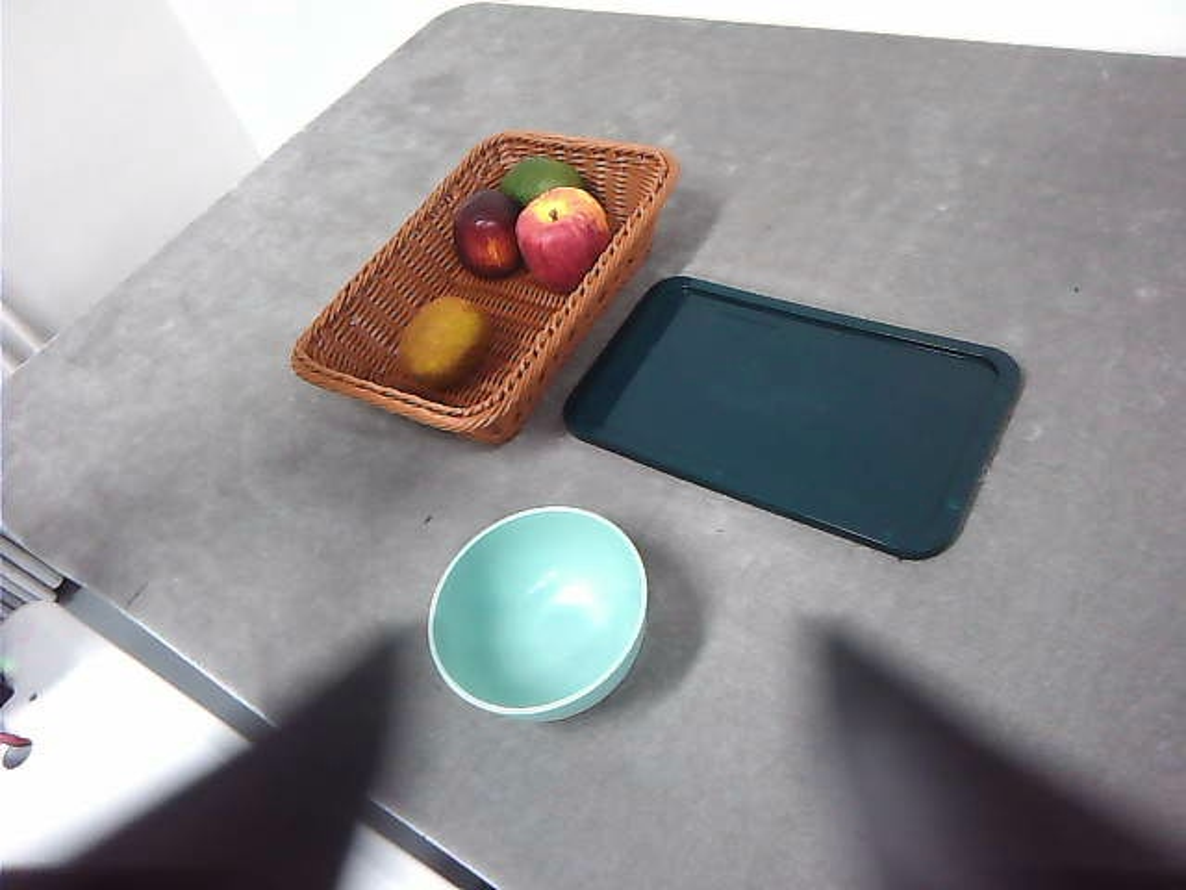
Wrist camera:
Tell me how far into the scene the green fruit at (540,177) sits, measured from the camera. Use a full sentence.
The green fruit at (540,177) sits 662 mm from the camera.
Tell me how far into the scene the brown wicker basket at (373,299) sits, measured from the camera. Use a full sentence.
The brown wicker basket at (373,299) sits 642 mm from the camera.
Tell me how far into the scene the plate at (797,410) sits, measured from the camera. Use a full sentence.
The plate at (797,410) sits 545 mm from the camera.
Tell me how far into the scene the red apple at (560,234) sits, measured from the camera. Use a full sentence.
The red apple at (560,234) sits 606 mm from the camera.
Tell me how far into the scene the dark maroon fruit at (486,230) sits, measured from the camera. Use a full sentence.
The dark maroon fruit at (486,230) sits 646 mm from the camera.
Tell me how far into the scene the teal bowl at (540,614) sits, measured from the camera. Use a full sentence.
The teal bowl at (540,614) sits 483 mm from the camera.
